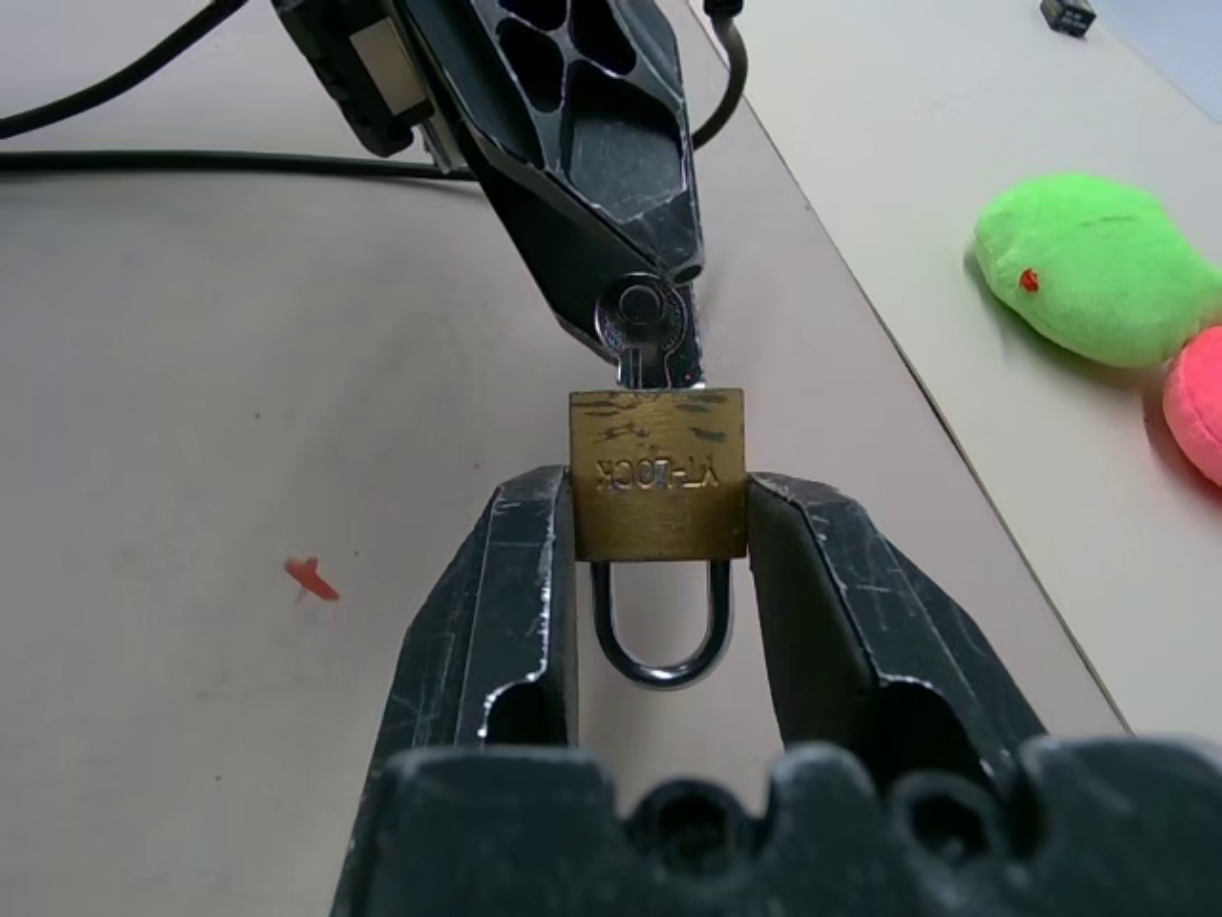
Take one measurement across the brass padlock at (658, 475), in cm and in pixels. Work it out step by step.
Actual size ≈ 2.5 cm
Edges: (656, 389), (660, 561)
Size in pixels = √((660 - 656)² + (561 - 389)²) = 172 px
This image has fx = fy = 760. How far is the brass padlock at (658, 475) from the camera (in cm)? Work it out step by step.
Depth = focal length · actual size / size in pixels = 760 · 2.5 / 172 = 11.0 cm
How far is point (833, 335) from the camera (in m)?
0.277
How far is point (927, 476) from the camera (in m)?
0.246
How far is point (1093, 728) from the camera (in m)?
0.203
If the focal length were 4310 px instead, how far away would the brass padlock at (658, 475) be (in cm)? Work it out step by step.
Depth = focal length · actual size / size in pixels = 4310 · 2.5 / 172 = 62.6 cm
